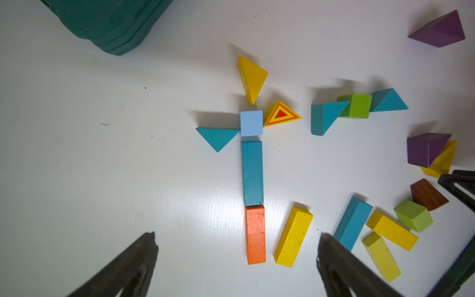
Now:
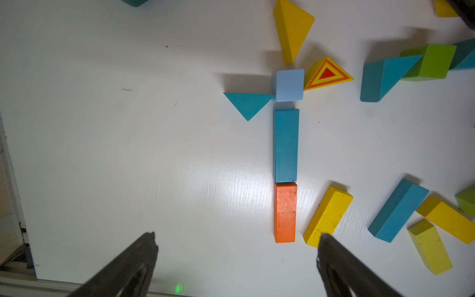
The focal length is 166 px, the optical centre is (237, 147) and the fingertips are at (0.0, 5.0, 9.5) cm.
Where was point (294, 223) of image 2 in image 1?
[264, 244]
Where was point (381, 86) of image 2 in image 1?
[323, 124]
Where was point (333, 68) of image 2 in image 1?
[285, 109]
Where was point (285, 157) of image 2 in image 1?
[252, 182]
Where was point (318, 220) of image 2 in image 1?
[285, 239]
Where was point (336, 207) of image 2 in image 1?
[299, 226]
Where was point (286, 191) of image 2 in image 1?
[255, 213]
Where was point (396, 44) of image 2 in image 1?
[333, 91]
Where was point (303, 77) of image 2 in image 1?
[262, 116]
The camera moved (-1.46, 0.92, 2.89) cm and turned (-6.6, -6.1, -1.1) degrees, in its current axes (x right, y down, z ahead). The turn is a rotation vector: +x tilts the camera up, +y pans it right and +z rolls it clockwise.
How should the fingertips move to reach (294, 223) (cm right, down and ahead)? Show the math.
Same point in image 1: (264, 244)
Lens distortion: small
Corrected for the turn = (264, 244) rotated by (6.6, 6.1, 1.1) degrees = (279, 222)
Parallax in x = 279 - 294 = -15 px
Pixels from centre = 279 - 237 = 42 px
Depth = (focal length * move right - pixels from centre * move ahead) / parallax = (166 * (-1.46) - 42 * 2.89) / (-15) = (-242.36 - 121.38) / (-15) = -363.74 / (-15) = 24.2 cm
Right of the camera: about 8.3 cm
Down from the camera: about 10.4 cm
Offset = (right, down, depth) - fingertips = (8.3, 10.4, 24.2) - (0.0, 5.0, 9.5) = (8.3, 5.4, 14.7) cm
Would closing now pinch that exact spot? no
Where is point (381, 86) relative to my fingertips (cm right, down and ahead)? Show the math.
Same point in image 1: (323, 124)
Lens distortion: small
Corrected for the turn = (323, 124) rotated by (6.6, 6.1, 1.1) degrees = (350, 104)
Parallax in x = 350 - 381 = -31 px
Pixels from centre = 350 - 237 = 113 px
Depth = (focal length * move right - pixels from centre * move ahead) / parallax = (166 * (-1.46) - 113 * 2.89) / (-31) = (-242.36 - 326.57) / (-31) = -568.93 / (-31) = 18.4 cm
Right of the camera: about 16.0 cm
Down from the camera: about -6.4 cm
Offset = (right, down, depth) - fingertips = (16.0, -6.4, 18.4) - (0.0, 5.0, 9.5) = (16.0, -11.4, 8.9) cm
Would closing now pinch that exact spot? no
